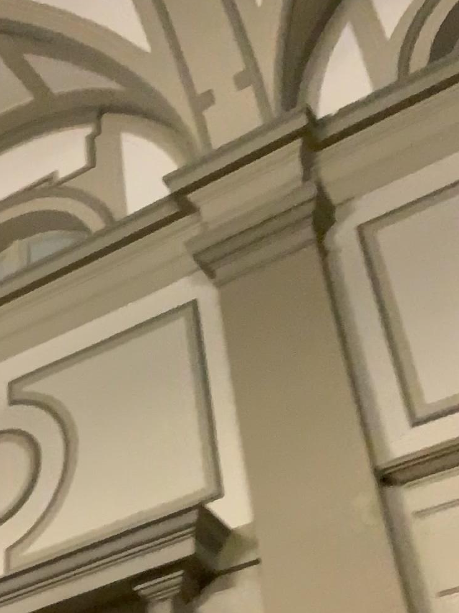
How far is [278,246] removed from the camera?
5053 millimetres

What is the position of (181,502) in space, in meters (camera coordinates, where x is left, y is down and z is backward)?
(0.21, 0.85, -4.28)

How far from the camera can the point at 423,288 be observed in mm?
4638

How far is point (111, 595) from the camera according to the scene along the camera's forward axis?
442 centimetres

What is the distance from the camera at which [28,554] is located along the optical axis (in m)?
4.84

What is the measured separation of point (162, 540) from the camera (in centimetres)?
420

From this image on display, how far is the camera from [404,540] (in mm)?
3908

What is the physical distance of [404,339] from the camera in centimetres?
451

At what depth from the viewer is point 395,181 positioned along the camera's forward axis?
16.7 feet

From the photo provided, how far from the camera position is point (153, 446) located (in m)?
4.91
